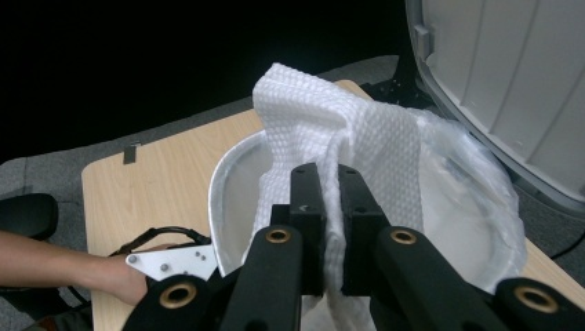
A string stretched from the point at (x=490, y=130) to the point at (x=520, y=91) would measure 4.5 cm.
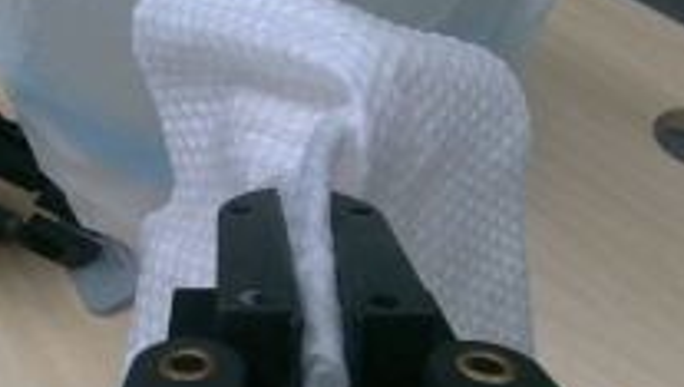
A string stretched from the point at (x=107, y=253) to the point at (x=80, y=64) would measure 18.5 cm.
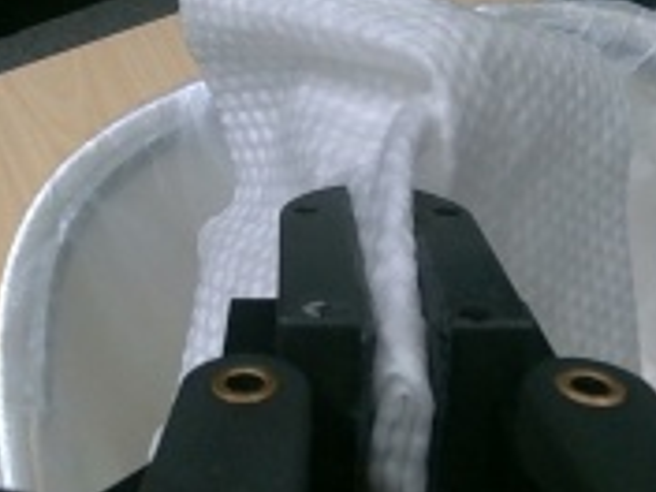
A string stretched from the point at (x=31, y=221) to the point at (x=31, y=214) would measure 0.2 cm.
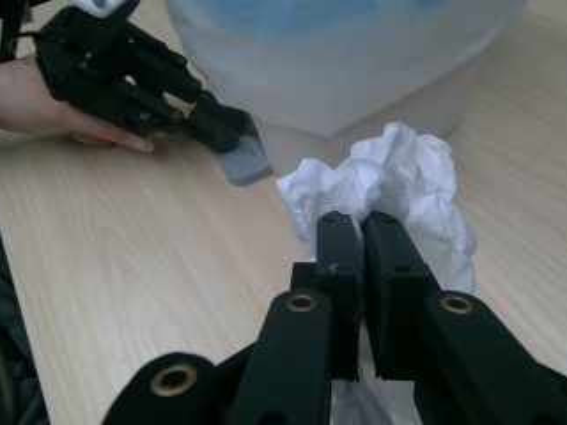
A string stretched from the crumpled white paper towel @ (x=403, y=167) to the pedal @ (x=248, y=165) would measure 18.8 cm.
